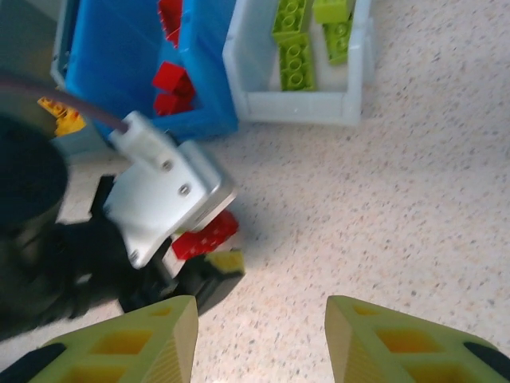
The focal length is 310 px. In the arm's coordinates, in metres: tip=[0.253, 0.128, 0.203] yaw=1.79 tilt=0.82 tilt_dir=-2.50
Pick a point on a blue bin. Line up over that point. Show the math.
Blue bin: at (128, 72)
Spot straight below the gripper: (352, 290)
Error right in the picture ≈ -0.226 m
Error up in the picture ≈ 0.248 m
Picture right, in the arm's axes = (cos(yaw), sin(yaw)) = (cos(1.79), sin(1.79)) = (-0.217, 0.976)
Picture up, in the arm's axes = (-sin(yaw), cos(yaw)) = (-0.976, -0.217)
Move = error right × picture right + error up × picture up = -0.226 × (-0.217, 0.976) + 0.248 × (-0.976, -0.217) = (-0.193, -0.274) m
New position = tip + move = (0.253, 0.128) + (-0.193, -0.274) = (0.060, -0.146) m
Distance to move = √((-0.193)² + (-0.274)²) = 0.335 m
Lined up before moving (within 0.02 m)? 0.335 ≥ 0.02, so no
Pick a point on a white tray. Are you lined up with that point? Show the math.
White tray: at (295, 106)
Spot straight below the gripper: (352, 290)
Error right in the picture ≈ -0.029 m
Error up in the picture ≈ 0.159 m
Picture right, in the arm's axes = (cos(yaw), sin(yaw)) = (cos(1.79), sin(1.79)) = (-0.217, 0.976)
Picture up, in the arm's axes = (-sin(yaw), cos(yaw)) = (-0.976, -0.217)
Move = error right × picture right + error up × picture up = -0.029 × (-0.217, 0.976) + 0.159 × (-0.976, -0.217) = (-0.149, -0.063) m
New position = tip + move = (0.253, 0.128) + (-0.149, -0.063) = (0.104, 0.065) m
Distance to move = √((-0.149)² + (-0.063)²) = 0.162 m
Lined up (within 0.02 m)? 0.162 ≥ 0.02, so no
